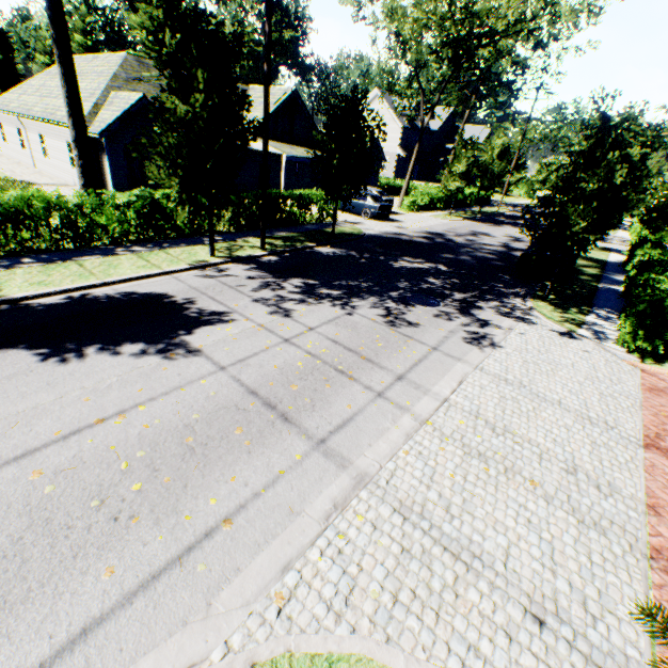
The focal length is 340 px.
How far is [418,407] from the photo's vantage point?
663 cm

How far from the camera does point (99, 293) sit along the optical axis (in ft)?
30.0

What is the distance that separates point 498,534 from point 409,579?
1.45m

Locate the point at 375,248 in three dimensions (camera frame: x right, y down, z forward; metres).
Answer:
(2.07, -4.36, 17.27)

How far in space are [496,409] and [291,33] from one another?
88.6m

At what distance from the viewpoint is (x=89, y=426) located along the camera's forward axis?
17.2ft

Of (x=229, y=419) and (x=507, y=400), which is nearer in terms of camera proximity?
(x=229, y=419)

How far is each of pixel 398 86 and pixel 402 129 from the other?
2112 centimetres

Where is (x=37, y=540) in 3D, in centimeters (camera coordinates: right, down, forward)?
(-328, 228, 379)

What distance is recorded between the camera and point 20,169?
2419 cm

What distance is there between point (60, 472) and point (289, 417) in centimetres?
320

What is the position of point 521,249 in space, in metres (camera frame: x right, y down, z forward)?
(11.94, -5.42, 21.77)

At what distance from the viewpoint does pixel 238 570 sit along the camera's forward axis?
378 centimetres

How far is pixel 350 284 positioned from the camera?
12.2m

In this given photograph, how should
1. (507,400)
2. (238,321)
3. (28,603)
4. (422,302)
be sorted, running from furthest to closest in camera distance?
(422,302) > (238,321) > (507,400) > (28,603)

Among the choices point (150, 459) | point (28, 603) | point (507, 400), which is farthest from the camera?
point (507, 400)

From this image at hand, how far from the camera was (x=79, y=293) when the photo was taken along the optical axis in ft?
29.5

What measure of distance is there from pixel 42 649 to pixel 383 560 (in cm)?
332

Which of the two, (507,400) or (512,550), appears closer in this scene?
(512,550)

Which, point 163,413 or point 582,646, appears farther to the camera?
point 163,413

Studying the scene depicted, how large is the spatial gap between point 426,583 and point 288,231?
53.8ft

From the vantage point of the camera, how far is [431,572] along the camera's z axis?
399 cm

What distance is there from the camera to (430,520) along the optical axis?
4564mm
